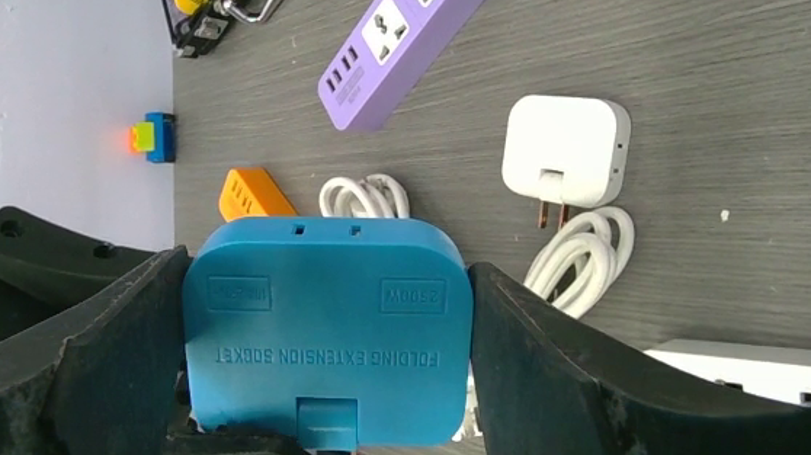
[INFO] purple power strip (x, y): (416,13)
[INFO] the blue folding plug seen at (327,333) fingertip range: 1.6 cm
